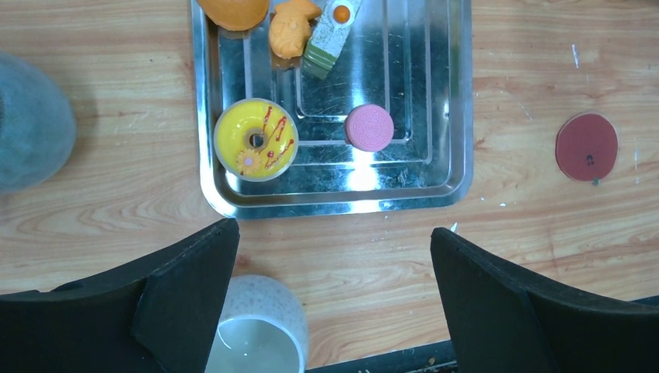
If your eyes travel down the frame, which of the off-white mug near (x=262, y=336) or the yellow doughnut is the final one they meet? the off-white mug
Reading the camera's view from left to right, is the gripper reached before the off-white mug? no
